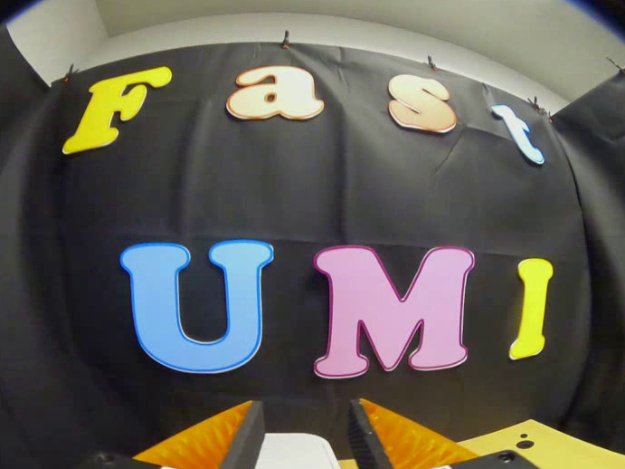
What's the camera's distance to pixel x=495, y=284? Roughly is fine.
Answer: Estimated at 56 cm.
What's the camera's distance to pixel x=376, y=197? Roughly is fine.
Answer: Estimated at 60 cm.
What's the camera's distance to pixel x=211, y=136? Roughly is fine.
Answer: Estimated at 61 cm.
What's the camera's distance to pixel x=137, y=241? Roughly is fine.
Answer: Estimated at 55 cm.
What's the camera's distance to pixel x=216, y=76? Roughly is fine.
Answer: Estimated at 65 cm.
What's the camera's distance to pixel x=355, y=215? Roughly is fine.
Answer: Estimated at 59 cm.
